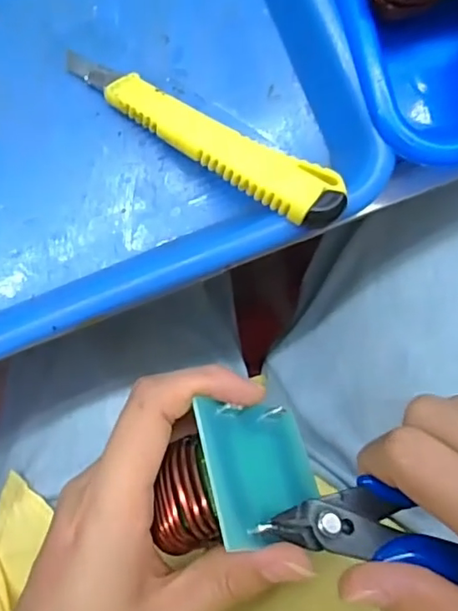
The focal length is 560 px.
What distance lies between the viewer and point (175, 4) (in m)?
0.257

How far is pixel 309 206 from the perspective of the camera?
8.71 inches

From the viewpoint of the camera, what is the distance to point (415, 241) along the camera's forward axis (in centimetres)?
34.2

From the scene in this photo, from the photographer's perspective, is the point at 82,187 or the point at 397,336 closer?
the point at 82,187

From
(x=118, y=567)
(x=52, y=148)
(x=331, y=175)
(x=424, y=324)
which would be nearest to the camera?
(x=118, y=567)

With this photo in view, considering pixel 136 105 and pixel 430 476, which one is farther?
pixel 136 105

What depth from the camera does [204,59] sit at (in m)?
0.257

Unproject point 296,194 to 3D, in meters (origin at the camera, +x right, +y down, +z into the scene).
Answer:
(0.025, -0.044, 0.223)

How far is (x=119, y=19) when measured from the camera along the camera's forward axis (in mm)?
254

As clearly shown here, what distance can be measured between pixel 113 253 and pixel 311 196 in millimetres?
90

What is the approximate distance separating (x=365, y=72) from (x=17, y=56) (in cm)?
15.4

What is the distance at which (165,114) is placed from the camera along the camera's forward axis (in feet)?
0.771

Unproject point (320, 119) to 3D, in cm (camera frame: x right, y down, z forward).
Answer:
(4.0, -8.4, 25.7)

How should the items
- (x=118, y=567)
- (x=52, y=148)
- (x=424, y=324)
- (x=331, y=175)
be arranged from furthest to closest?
(x=424, y=324) → (x=52, y=148) → (x=331, y=175) → (x=118, y=567)

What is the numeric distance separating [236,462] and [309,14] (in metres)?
0.186

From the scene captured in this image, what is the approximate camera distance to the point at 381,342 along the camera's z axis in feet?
1.183

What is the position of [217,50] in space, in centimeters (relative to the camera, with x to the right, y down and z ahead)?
(-0.6, -11.7, 25.7)

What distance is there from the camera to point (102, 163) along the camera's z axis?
0.250 m

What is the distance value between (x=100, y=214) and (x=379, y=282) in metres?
0.189

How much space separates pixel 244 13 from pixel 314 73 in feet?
0.146

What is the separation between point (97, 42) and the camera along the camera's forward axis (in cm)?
25.1

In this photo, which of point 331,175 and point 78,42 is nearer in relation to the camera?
point 331,175
